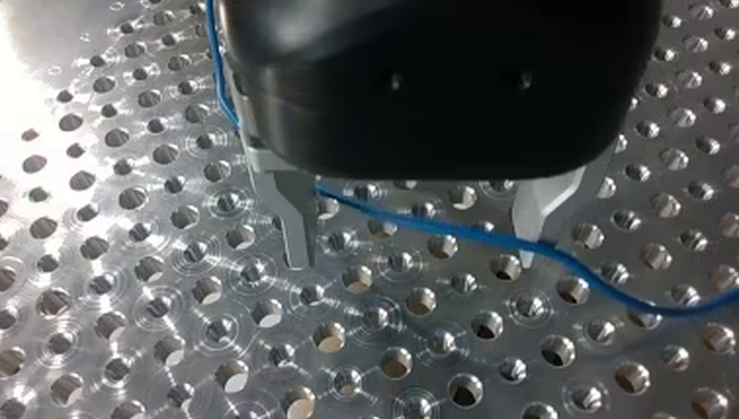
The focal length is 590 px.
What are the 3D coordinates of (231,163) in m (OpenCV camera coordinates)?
(-0.047, -0.016, 0.205)

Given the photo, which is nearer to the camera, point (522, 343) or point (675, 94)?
point (522, 343)

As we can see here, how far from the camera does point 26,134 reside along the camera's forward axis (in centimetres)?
21.5

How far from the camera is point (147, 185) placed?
0.658 feet

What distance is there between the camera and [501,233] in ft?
0.60

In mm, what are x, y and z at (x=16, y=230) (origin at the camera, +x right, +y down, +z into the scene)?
(-113, 7, 192)

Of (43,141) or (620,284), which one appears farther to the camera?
(43,141)

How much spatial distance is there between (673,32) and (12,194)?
0.811ft

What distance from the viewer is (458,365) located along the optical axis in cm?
16.3

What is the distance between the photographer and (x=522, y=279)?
0.579 feet

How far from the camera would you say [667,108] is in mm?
211

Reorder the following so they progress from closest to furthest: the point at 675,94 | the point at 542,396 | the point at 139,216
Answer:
the point at 542,396
the point at 139,216
the point at 675,94

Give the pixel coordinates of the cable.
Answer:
(462, 232)

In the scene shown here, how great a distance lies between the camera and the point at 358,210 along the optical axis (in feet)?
0.63

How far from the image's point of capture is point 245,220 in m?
0.19

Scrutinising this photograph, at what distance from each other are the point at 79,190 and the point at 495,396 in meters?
0.15

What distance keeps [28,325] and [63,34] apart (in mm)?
128
